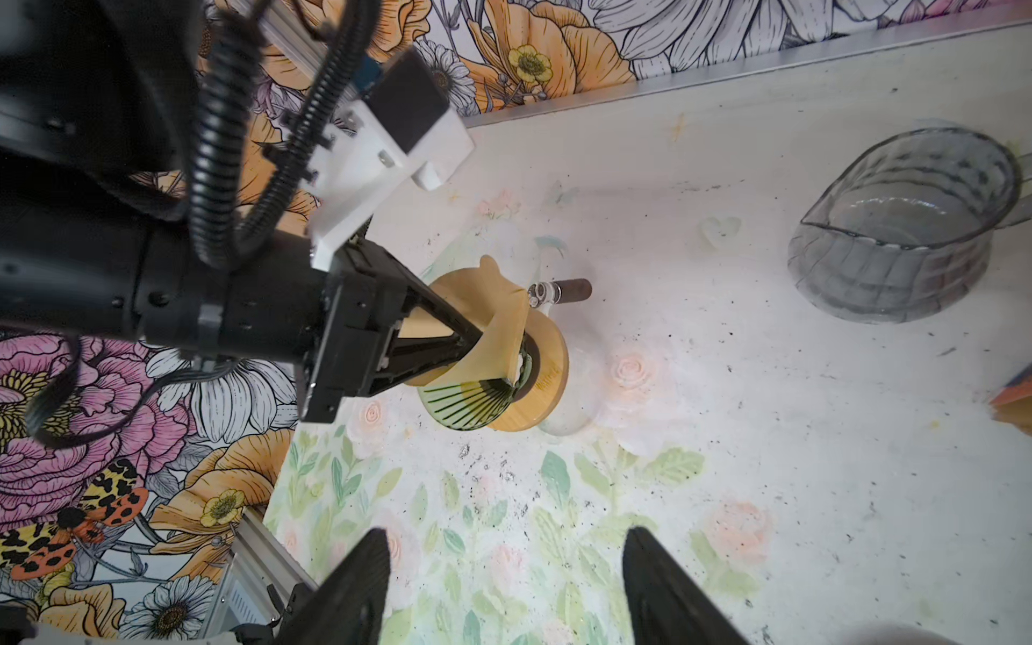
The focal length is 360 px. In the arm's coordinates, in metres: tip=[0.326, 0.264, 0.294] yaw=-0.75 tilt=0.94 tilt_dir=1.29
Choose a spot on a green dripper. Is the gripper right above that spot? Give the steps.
Green dripper: at (463, 401)
Going straight down, the gripper lands at: (667, 497)
Gap right in the picture ~ -0.095 m
Gap up in the picture ~ 0.061 m
Picture right, in the arm's axes = (cos(yaw), sin(yaw)) = (cos(-0.75), sin(-0.75)) = (0.732, -0.682)
Picture up, in the arm's axes = (-sin(yaw), cos(yaw)) = (0.682, 0.732)
Move = gap right * picture right + gap up * picture up = -0.095 * (0.732, -0.682) + 0.061 * (0.682, 0.732) = (-0.028, 0.109) m
New position = tip + move = (0.326, 0.264) + (-0.028, 0.109) = (0.298, 0.373) m
Length of the move = sqrt((-0.028)**2 + 0.109**2) = 0.113 m
Lined up (within 0.02 m)? 0.113 >= 0.02, so no
